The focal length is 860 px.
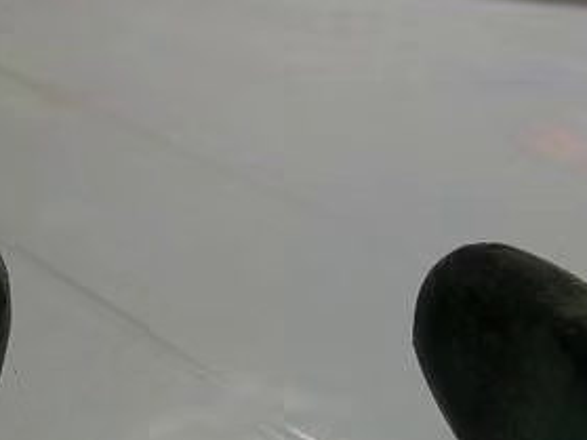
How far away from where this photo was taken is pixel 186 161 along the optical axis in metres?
0.397

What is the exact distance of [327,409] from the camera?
0.253 m

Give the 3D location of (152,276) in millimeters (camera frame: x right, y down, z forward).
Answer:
(-50, 20, 300)

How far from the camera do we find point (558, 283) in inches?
3.56

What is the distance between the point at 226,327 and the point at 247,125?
0.187m

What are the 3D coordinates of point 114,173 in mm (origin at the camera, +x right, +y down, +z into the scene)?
(-80, -20, 374)

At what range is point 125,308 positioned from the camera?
28.0 cm

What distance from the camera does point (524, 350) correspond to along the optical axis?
8.7 cm

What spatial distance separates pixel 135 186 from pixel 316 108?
6.09 inches

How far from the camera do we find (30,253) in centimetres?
30.2

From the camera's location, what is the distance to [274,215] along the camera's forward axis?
359 millimetres

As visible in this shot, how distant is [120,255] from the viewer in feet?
1.017

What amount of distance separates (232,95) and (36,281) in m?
0.229

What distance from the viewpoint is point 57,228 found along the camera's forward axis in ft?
1.053

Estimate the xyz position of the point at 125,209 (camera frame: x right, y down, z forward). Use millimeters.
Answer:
(-69, -4, 344)
